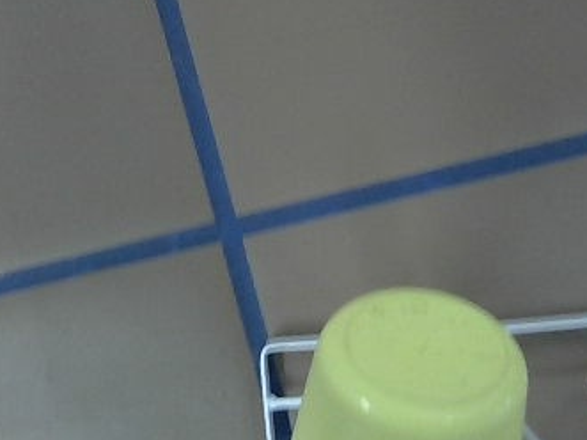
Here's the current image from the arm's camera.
### Is the point at (392, 361) nearer to the point the photo was taken from than the point at (490, 259)? True or false?
True.

### In three-dimensional space, how far apart are the point at (362, 117) and the point at (185, 384) in centimeters? Roughly is fine. Number only.
15

### At what distance from the camera does the point at (316, 139) appear in centimeters? Roughly is fine. Number only.
37

### If I'm looking through this camera, how far away is the point at (362, 117) in centimeters? Roughly is fine. Number only.
37

